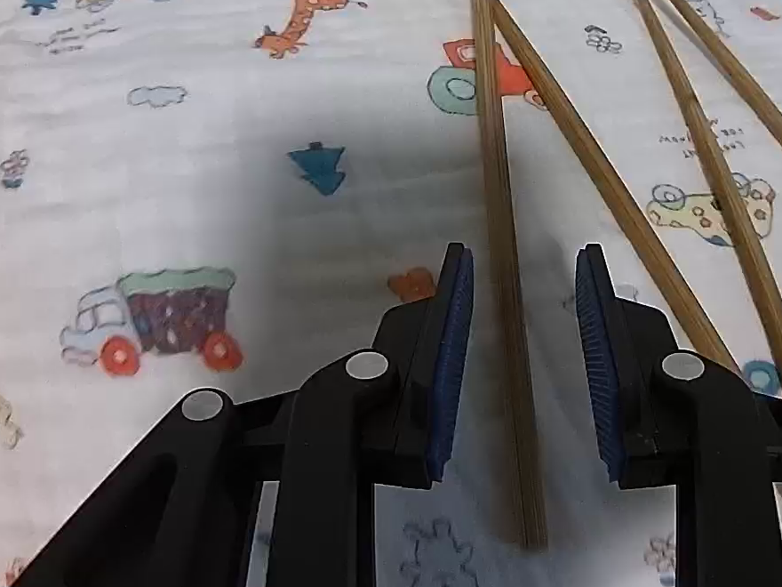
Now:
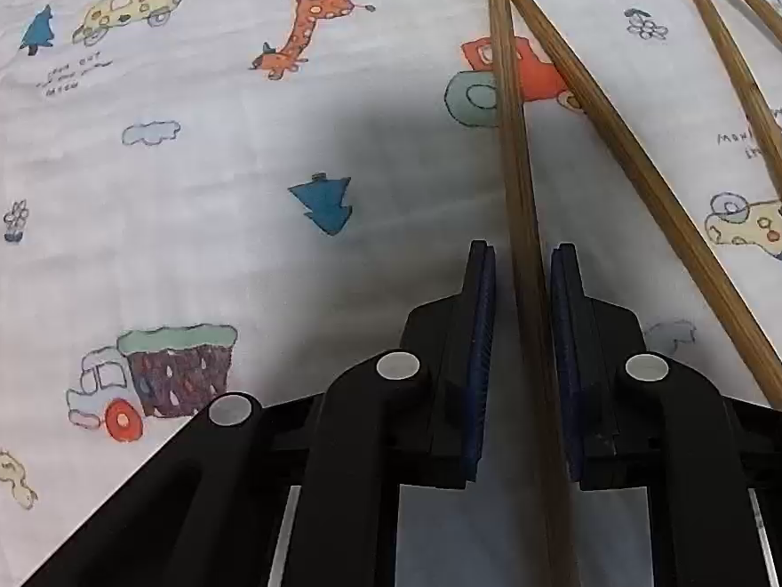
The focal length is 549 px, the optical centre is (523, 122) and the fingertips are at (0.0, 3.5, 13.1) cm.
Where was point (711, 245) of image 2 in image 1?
[653, 226]
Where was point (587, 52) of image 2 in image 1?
[551, 59]
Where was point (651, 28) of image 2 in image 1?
[607, 43]
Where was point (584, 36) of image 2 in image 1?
[547, 44]
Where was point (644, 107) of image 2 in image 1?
[598, 108]
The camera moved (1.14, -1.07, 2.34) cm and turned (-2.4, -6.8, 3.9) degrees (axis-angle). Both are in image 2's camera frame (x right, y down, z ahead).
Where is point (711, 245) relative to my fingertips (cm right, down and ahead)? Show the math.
Match in image 1: (653, 226)
Lens distortion: too large to triangulate
Depth ≈ 13.6 cm
Right of the camera ≈ 4.9 cm
Down from the camera ≈ 3.2 cm
From the fingertips = (right, down, depth) − fingertips = (4.9, 3.2, 13.6) − (0.0, 3.5, 13.1) = (4.9, -0.3, 0.5) cm
Between the fingers? maybe
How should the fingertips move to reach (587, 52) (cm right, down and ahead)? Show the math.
Match in image 1: (551, 59)
Lens distortion: small
With the camera's turn undone = (551, 59) rotated by (2.4, 6.8, -3.9) degrees = (612, 31)
Shift in x = 612 − 587 = 25 px
Pixels from centre = 612 − 523 = 89 px
Depth = (focal length × move right − pixels from centre × move ahead) / shift = (549 × 1.14 − 89 × 2.34) / 25 = (625.86 − 208.26) / 25 = 417.6 / 25 = 16.7 cm
Right of the camera = (x − centre x) × depth / focal length = (587 − 523) × 16.7 / 549 = 1.9 cm
Down from the camera = (y − centre y) × depth / focal length = (52 − 122) × 16.7 / 549 = -2.1 cm
From the fingertips = (right, down, depth) − fingertips = (1.9, -2.1, 16.7) − (0.0, 3.5, 13.1) = (1.9, -5.6, 3.6) cm
Between the fingers? no
